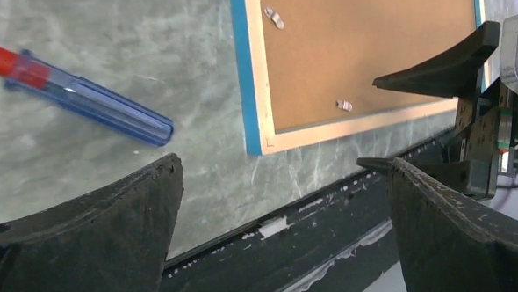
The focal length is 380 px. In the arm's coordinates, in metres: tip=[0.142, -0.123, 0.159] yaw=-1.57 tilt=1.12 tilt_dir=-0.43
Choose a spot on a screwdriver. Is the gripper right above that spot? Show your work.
Screwdriver: pixel (31, 76)
Where the gripper would land: (151, 154)
Offset right in the image ≈ -0.073 m
Offset up in the image ≈ 0.043 m
Image right, in the arm's axes = (cos(yaw), sin(yaw)) = (cos(-1.57), sin(-1.57)) = (0.001, -1.000)
Image up, in the arm's axes = (-sin(yaw), cos(yaw)) = (1.000, 0.001)
Move = offset right × image right + offset up × image up = -0.073 × (0.001, -1.000) + 0.043 × (1.000, 0.001) = (0.043, 0.073) m
New position = tip + move = (0.142, -0.123) + (0.043, 0.073) = (0.185, -0.050) m
Length of the move = √(0.043² + 0.073²) = 0.085 m
Lined up (within 0.02 m)? 0.085 ≥ 0.02, so no
